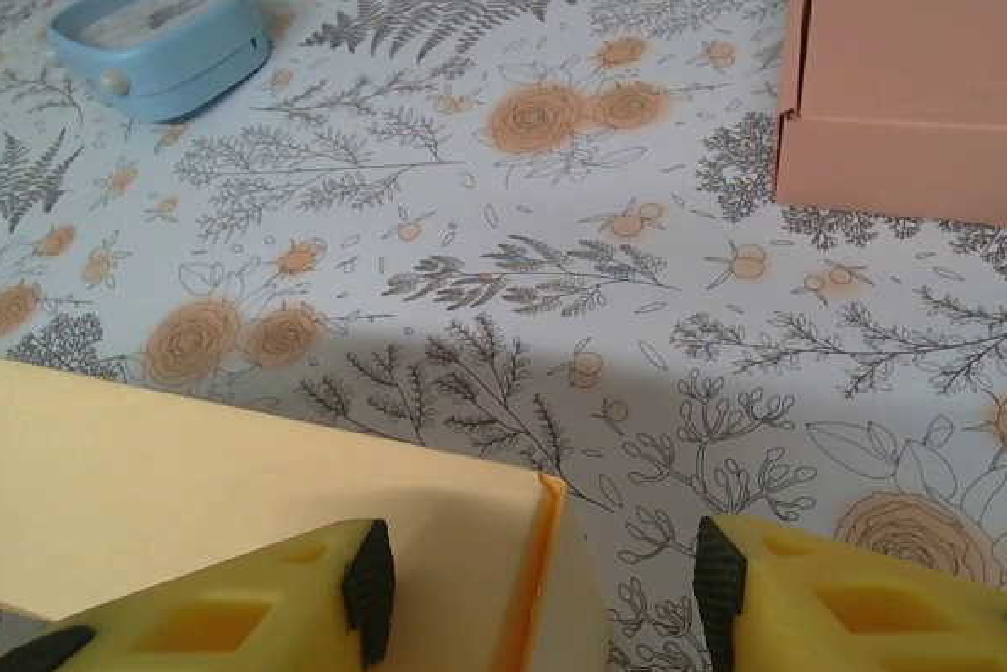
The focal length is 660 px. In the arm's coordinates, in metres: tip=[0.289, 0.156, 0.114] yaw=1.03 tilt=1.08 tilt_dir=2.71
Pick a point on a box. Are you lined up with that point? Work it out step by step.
Box: pixel (926, 102)
Going straight down, the gripper lands at: (550, 554)
Offset right in the image ≈ 0.112 m
Offset up in the image ≈ 0.140 m
Image right, in the arm's axes = (cos(yaw), sin(yaw)) = (cos(1.03), sin(1.03)) = (0.515, 0.857)
Image up, in the arm's axes = (-sin(yaw), cos(yaw)) = (-0.857, 0.515)
Move = offset right × image right + offset up × image up = 0.112 × (0.515, 0.857) + 0.140 × (-0.857, 0.515) = (-0.062, 0.168) m
New position = tip + move = (0.289, 0.156) + (-0.062, 0.168) = (0.227, 0.324) m
Length of the move = √((-0.062)² + 0.168²) = 0.179 m
Lined up (within 0.02 m)? 0.179 ≥ 0.02, so no
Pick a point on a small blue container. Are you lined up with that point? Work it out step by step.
Small blue container: pixel (170, 36)
Going straight down, the gripper lands at: (550, 554)
Offset right in the image ≈ -0.189 m
Offset up in the image ≈ 0.266 m
Image right, in the arm's axes = (cos(yaw), sin(yaw)) = (cos(1.03), sin(1.03)) = (0.515, 0.857)
Image up, in the arm's axes = (-sin(yaw), cos(yaw)) = (-0.857, 0.515)
Move = offset right × image right + offset up × image up = -0.189 × (0.515, 0.857) + 0.266 × (-0.857, 0.515) = (-0.325, -0.025) m
New position = tip + move = (0.289, 0.156) + (-0.325, -0.025) = (-0.036, 0.131) m
Length of the move = √((-0.325)² + (-0.025)²) = 0.326 m
Lined up (within 0.02 m)? 0.326 ≥ 0.02, so no
